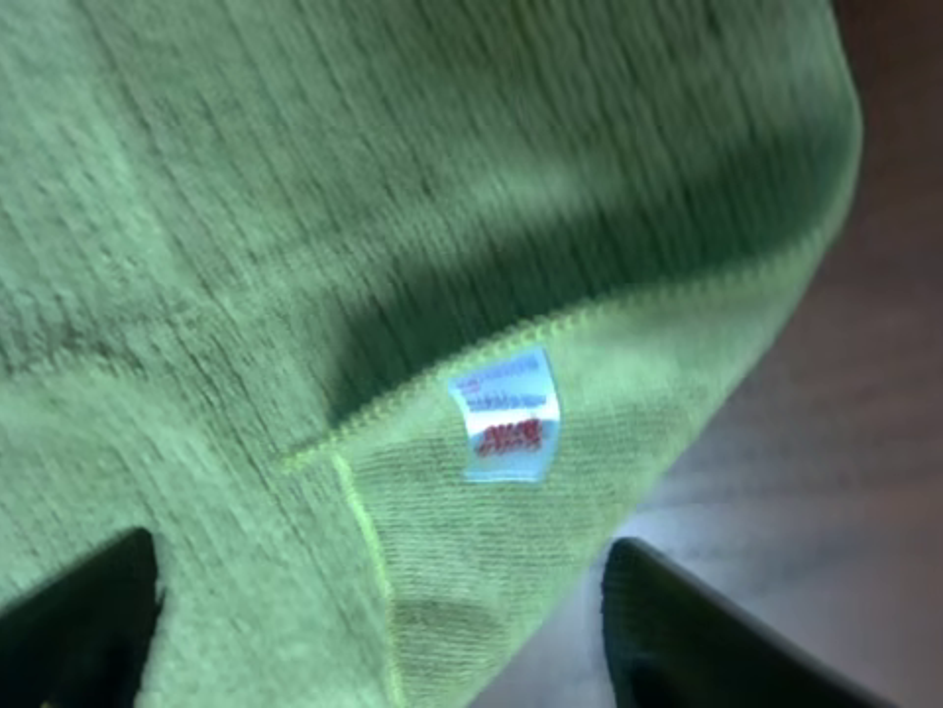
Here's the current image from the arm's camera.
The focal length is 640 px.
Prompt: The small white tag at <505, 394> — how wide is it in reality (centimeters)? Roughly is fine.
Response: Around 2 cm.

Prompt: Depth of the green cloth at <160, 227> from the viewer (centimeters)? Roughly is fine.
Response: Around 15 cm.

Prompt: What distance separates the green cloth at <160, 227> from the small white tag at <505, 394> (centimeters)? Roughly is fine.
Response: Around 9 cm.

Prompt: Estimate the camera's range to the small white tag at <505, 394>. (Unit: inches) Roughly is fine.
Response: Around 6 in.

